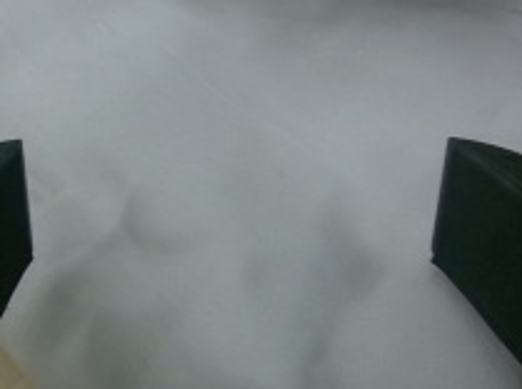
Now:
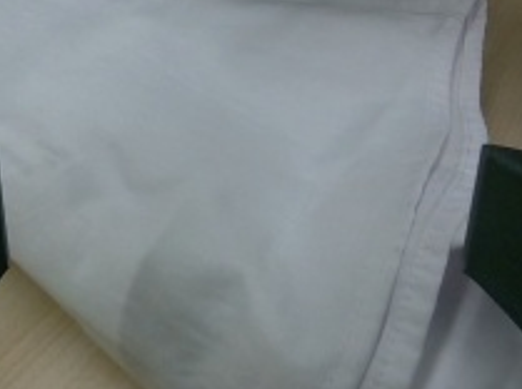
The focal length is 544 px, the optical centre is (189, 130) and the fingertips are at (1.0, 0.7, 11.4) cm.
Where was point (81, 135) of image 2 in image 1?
[77, 158]
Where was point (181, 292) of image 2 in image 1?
out of view
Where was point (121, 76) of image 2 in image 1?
[132, 76]
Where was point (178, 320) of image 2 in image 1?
out of view
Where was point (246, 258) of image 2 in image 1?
[282, 374]
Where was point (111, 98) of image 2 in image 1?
[117, 107]
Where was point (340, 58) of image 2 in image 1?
[409, 73]
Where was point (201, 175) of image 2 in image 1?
[222, 227]
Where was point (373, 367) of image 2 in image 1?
out of view
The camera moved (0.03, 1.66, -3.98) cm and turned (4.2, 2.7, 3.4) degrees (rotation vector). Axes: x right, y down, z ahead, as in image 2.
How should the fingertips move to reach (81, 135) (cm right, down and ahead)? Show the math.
In image 1: (77, 158)
Lens distortion: small
Without the rotation = (77, 158) rotated by (-4.2, -2.7, -3.4) degrees = (52, 206)
Disparity in y = 206 - 135 = 71 px
Pixels from centre = 206 - 130 = 76 px
Depth = (focal length * move down - pixels from centre * move ahead) / disparity = (544 * 1.66 - 76 * (-3.98)) / 71 = (903.04 - (-302.48)) / 71 = 1205.52 / 71 = 17.0 cm
Right of the camera = (x - centre x) * depth / focal length = (81 - 189) * 17.0 / 544 = -3.4 cm
Down from the camera = (y - centre y) * depth / focal length = (135 - 130) * 17.0 / 544 = 0.2 cm
From the fingertips = (right, down, depth) - fingertips = (-3.4, 0.2, 17.0) - (1.0, 0.7, 11.4) = (-4.4, -0.5, 5.6) cm
Between the fingers? no
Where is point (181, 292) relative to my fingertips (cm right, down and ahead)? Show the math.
In image 1: out of view, so can't triangulate
Estimated depth ≈ 13.3 cm
Right of the camera = (x - centre x) * depth / focal length = (181 - 189) * 13.3 / 544 = -0.2 cm
Down from the camera = (y - centre y) * depth / focal length = (292 - 130) * 13.3 / 544 = 4.0 cm
From the fingertips = (right, down, depth) - fingertips = (-0.2, 4.0, 13.3) - (1.0, 0.7, 11.4) = (-1.2, 3.3, 1.9) cm
Between the fingers? no
